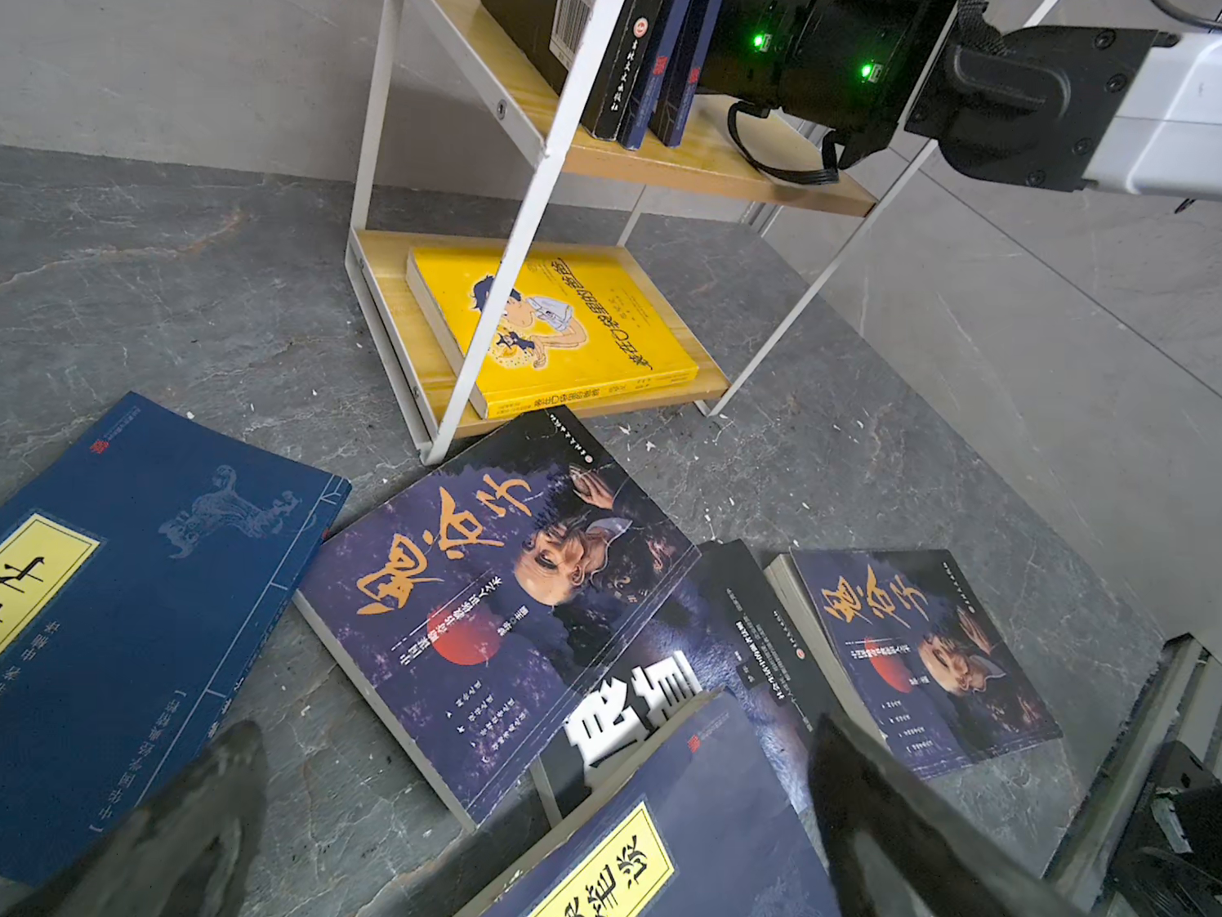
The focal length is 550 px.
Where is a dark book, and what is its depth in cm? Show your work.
Location: (479, 598)
Edge pixels: (403, 491), (586, 693)
Size in the image = √((586 − 403)² + (693 − 491)²) = 273 px
Real size ≈ 14.5 cm
Depth = focal length × real size ÷ size in the image = 550 × 14.5 ÷ 273 = 29.2 cm
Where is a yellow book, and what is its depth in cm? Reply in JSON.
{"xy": [582, 342], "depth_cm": 42.6}
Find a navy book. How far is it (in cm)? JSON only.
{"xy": [37, 683], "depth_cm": 21.8}
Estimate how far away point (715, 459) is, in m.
0.488
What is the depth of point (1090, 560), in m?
0.673
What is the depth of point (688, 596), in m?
0.361
